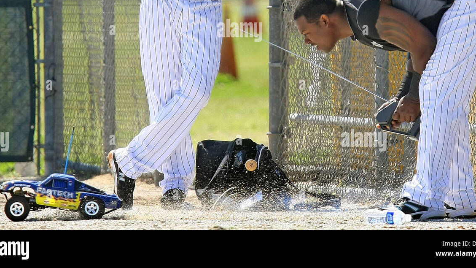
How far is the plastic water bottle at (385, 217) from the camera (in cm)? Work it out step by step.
Endpoints: (364, 217), (411, 217)
Physical span: about 22.5 cm
Apparent span = 411 - 364 = 47 px
Focal length: about 1660 px
Depth = focal length * physical span / apparent span = 1660 * 22.5 / 47 = 794.7 cm
